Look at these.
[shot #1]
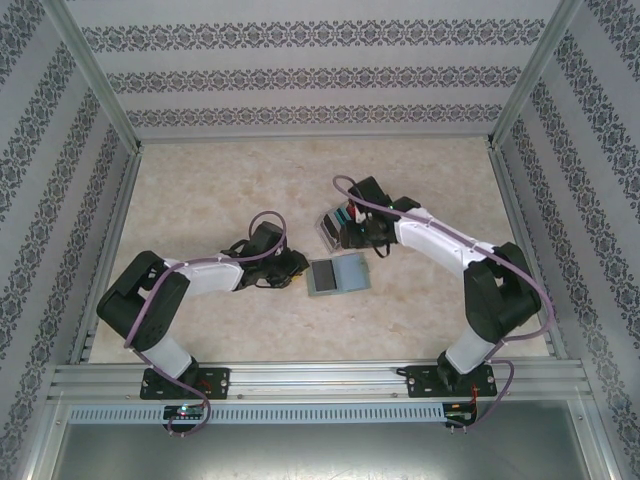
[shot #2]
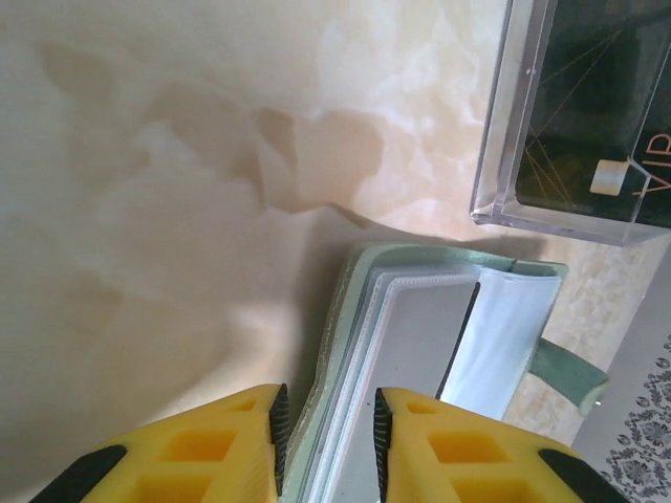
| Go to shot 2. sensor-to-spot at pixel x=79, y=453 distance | 0.081m |
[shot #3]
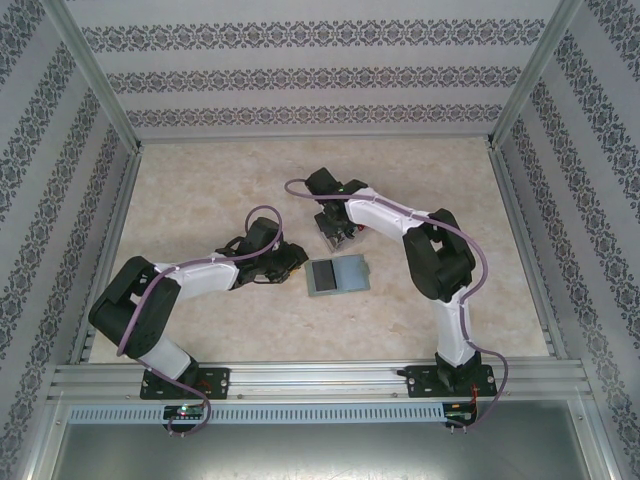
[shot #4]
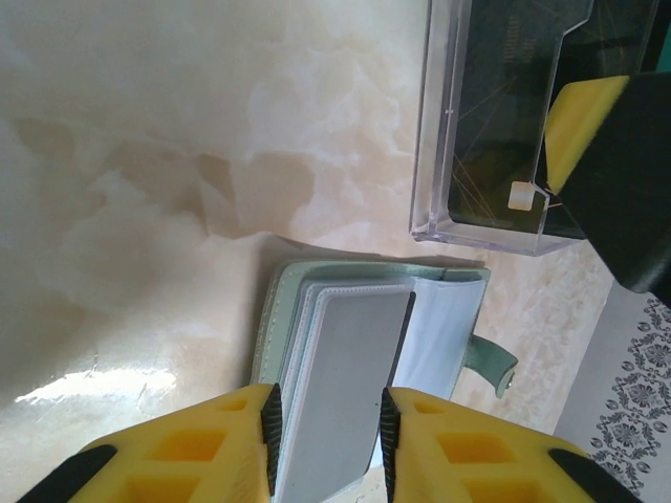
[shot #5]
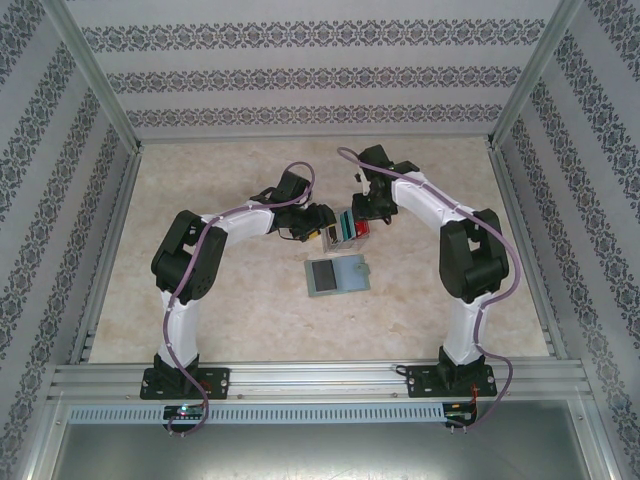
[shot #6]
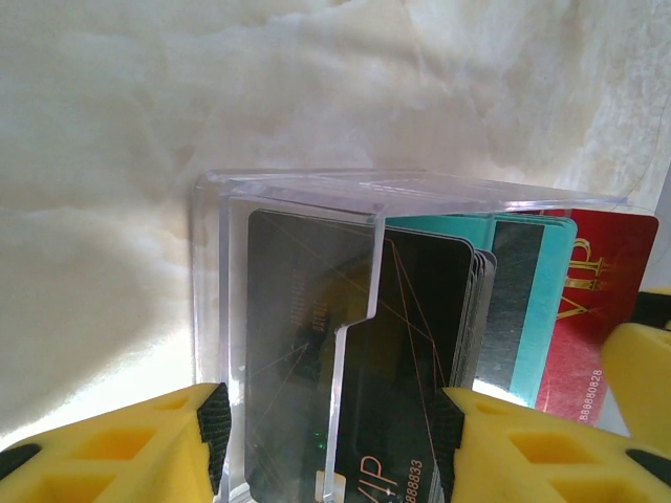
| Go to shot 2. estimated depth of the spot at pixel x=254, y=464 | 0.063m |
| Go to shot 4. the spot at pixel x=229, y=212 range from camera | 0.111m |
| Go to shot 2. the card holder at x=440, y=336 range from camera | 0.139m |
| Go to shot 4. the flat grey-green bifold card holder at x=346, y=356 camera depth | 0.145m |
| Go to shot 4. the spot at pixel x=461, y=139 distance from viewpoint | 0.160m |
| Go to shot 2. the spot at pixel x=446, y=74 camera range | 0.116m |
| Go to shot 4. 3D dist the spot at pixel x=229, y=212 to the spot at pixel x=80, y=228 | 0.036m |
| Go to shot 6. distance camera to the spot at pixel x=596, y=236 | 0.122m |
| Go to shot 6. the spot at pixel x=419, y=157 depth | 0.156m |
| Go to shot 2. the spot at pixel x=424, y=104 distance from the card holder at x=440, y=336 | 0.075m |
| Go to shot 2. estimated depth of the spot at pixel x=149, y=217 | 0.075m |
